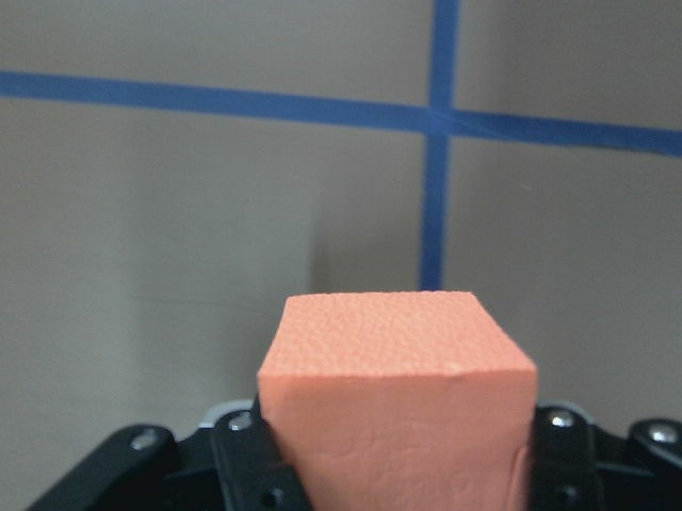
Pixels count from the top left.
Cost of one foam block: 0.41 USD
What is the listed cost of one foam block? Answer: 0.41 USD
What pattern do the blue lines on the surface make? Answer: The blue lines cross each other to form a cross shape.
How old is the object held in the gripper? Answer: The photo can't show how old the held object is.
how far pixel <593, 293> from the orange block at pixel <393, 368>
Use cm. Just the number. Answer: 12.9
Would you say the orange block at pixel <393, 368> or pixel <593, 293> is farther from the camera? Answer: pixel <593, 293>
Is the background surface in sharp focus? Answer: No, the background surface looks somewhat blurry.
